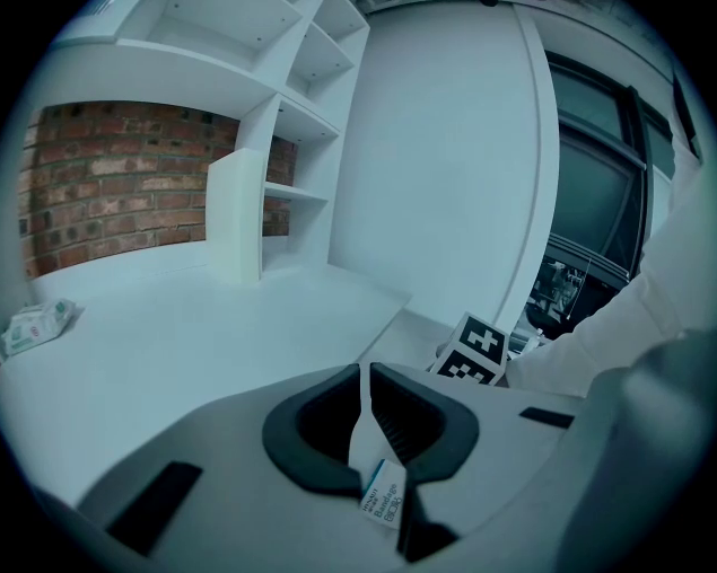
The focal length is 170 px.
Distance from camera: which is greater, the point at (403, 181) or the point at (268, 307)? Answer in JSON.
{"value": "point at (403, 181)"}
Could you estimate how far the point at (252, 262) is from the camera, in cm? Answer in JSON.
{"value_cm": 39.2}
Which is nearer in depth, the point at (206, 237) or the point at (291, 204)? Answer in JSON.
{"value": "point at (206, 237)"}
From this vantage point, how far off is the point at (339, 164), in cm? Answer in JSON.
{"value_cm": 54.7}
